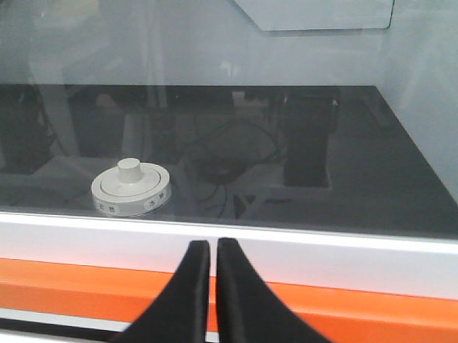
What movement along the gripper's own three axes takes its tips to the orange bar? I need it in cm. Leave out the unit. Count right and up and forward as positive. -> (12.8, -10.4, 8.6)
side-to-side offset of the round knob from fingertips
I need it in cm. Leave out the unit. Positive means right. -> -7.3
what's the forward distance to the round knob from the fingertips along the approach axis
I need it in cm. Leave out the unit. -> 23.0
